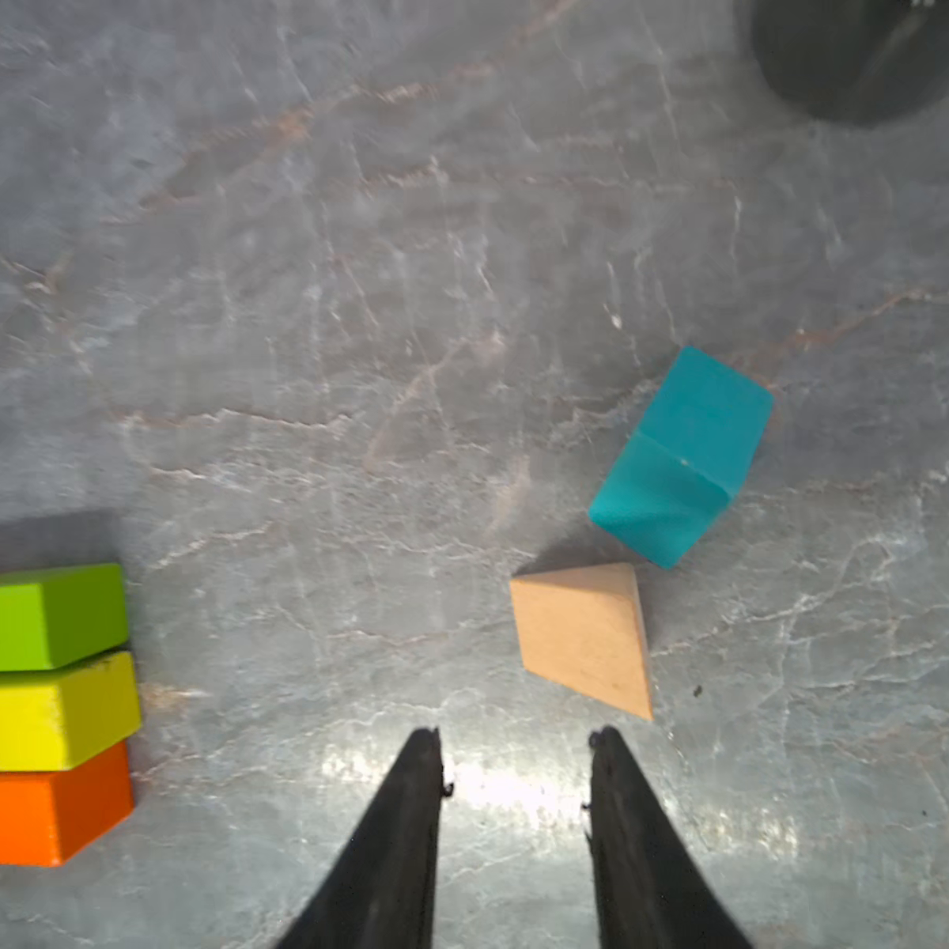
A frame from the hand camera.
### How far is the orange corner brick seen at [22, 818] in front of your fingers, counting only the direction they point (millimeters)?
approx. 54 millimeters

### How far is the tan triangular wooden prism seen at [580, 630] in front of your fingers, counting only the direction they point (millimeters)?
approx. 56 millimeters

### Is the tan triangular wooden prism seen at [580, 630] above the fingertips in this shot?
yes

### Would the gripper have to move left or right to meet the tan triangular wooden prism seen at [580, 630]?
right

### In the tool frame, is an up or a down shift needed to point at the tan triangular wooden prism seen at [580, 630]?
down

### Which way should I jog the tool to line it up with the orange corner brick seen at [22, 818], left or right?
left

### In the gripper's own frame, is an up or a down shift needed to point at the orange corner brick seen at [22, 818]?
down

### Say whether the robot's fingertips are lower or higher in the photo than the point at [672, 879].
higher

